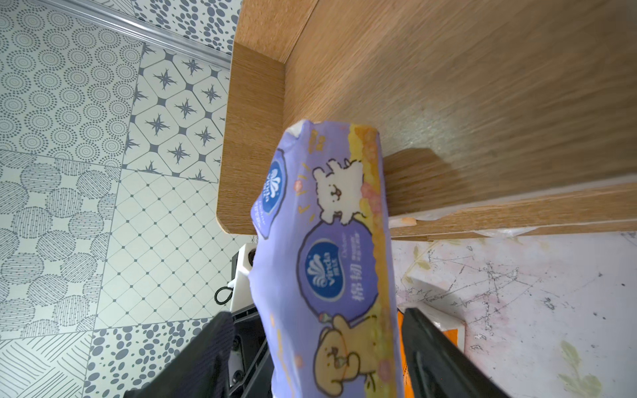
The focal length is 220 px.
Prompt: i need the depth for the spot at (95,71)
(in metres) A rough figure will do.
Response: 0.52

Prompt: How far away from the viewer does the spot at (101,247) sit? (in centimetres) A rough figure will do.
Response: 52

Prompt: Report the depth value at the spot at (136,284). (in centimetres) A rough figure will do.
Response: 55

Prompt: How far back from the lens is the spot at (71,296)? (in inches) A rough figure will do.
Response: 19

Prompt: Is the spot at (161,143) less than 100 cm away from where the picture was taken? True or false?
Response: True.

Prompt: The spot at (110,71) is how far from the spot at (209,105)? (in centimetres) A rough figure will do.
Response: 22

